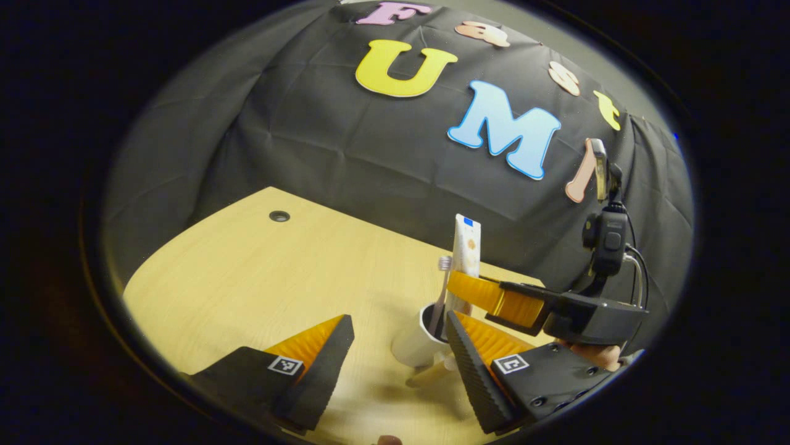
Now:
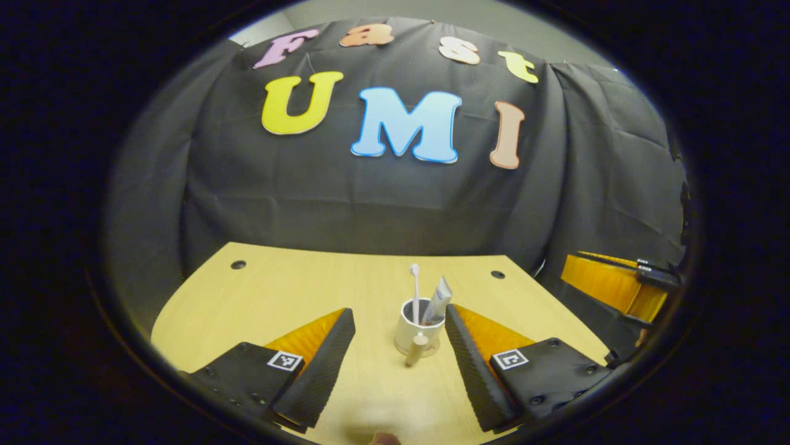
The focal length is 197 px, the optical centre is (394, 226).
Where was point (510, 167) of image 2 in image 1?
[575, 200]
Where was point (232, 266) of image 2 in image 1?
[271, 215]
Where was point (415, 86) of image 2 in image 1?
[522, 96]
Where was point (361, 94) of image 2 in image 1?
[472, 84]
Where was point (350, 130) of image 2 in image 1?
[451, 114]
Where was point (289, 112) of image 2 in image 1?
[390, 74]
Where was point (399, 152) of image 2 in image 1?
[494, 152]
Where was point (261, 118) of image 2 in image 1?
[356, 70]
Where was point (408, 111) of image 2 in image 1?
[514, 117]
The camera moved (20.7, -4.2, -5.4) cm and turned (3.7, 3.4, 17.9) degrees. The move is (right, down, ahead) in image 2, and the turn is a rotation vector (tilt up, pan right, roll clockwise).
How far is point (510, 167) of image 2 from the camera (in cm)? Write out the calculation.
Match in image 1: (575, 200)
Lens distortion: too large to triangulate
Depth ≈ 68.9 cm
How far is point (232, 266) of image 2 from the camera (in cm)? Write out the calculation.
Match in image 1: (271, 215)
Lens distortion: too large to triangulate
Depth ≈ 48.8 cm
